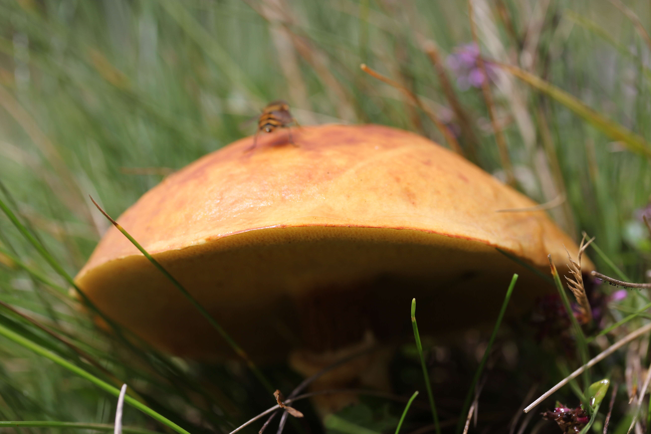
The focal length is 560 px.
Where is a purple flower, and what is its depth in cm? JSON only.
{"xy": [468, 66], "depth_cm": 16.2}
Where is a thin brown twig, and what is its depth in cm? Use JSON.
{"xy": [419, 106], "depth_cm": 13.1}
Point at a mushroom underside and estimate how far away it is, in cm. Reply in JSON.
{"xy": [308, 288], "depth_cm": 11.0}
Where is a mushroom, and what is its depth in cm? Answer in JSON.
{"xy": [322, 246], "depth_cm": 9.1}
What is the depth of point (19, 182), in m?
0.203
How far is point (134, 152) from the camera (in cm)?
19.5
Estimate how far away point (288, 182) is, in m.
0.083
